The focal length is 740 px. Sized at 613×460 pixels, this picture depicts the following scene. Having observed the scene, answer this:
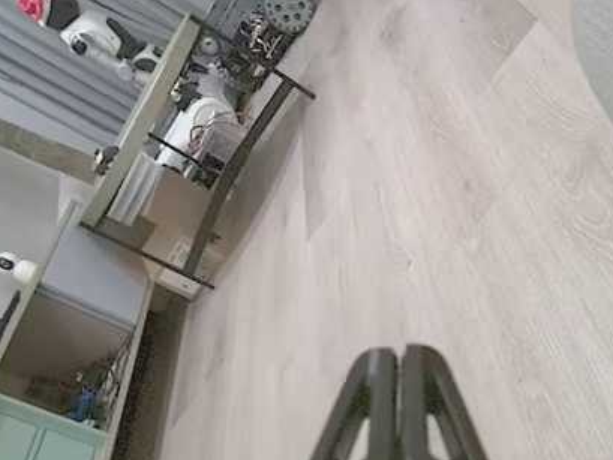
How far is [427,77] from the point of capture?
62.76 inches

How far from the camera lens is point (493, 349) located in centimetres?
92.1

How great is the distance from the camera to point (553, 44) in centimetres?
115.1

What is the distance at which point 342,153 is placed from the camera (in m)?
1.88

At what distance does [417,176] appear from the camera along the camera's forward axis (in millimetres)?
1398

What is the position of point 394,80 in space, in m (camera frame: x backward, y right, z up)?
(-1.777, 0.215, 0.354)

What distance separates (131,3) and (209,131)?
3.207ft

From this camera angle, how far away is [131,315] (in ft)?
7.73

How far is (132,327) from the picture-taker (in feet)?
7.69

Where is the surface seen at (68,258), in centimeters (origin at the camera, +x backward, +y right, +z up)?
(-237.9, -71.5, -9.1)

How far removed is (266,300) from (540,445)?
3.773ft

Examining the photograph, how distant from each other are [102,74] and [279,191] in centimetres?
179.1

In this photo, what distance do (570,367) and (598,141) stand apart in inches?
12.20

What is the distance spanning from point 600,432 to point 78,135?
3.19m

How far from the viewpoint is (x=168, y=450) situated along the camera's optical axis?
2.04m

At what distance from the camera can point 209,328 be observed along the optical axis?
2250 millimetres

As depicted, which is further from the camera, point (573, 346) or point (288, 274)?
point (288, 274)

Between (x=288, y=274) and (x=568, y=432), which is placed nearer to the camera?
(x=568, y=432)

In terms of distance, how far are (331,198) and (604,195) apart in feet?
3.20

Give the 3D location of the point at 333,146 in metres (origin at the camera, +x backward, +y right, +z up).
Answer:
(-1.976, 0.077, 0.217)
